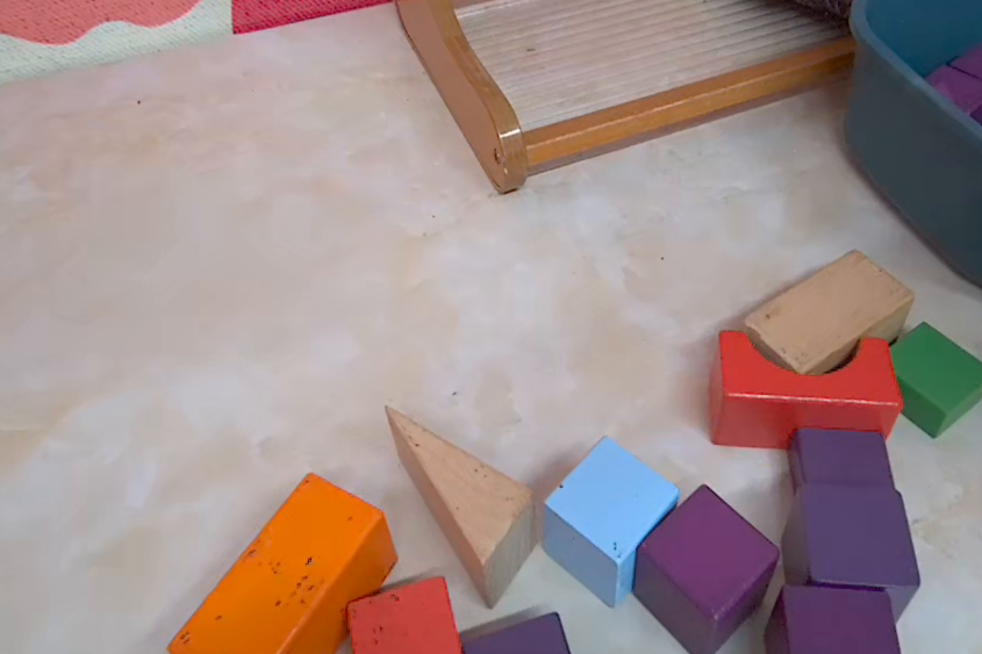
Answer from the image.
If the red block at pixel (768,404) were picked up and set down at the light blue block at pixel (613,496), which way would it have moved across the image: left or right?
left
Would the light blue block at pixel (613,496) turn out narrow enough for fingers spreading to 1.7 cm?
nope
